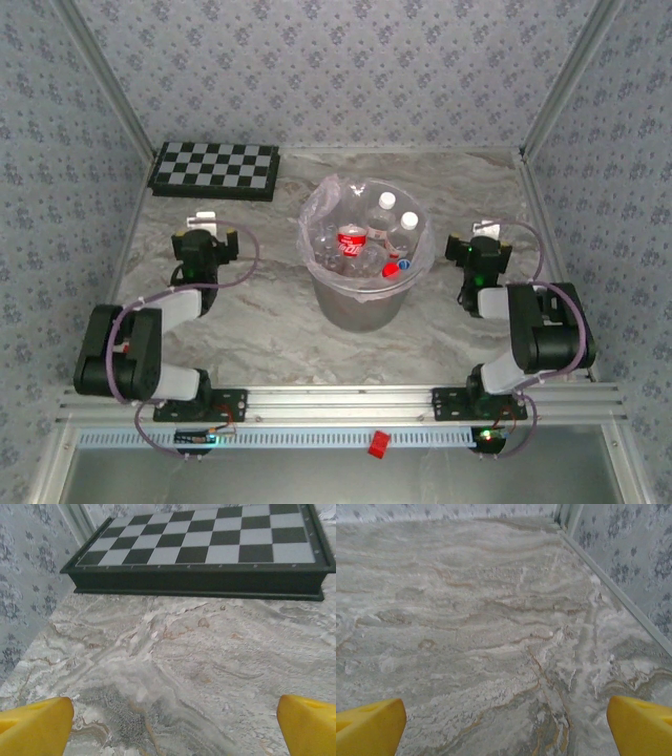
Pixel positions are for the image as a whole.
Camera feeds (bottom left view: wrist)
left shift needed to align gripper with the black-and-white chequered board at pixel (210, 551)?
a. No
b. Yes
a
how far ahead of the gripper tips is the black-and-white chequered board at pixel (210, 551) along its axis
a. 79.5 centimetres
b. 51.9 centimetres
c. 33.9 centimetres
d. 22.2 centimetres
d
